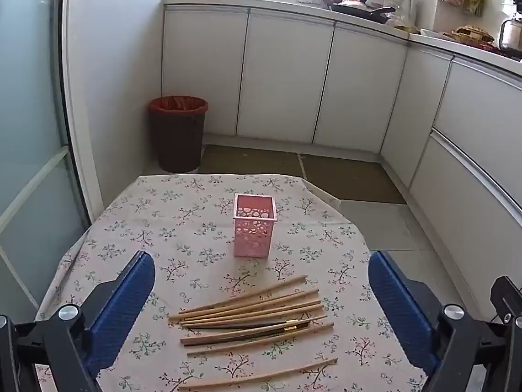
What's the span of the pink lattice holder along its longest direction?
Estimated 12.2 centimetres.
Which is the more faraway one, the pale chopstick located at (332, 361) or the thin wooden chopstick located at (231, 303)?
The thin wooden chopstick lies farther out.
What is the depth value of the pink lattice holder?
The camera is 51.4 centimetres from the pink lattice holder.
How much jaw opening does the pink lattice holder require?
Close to 7.0 centimetres.
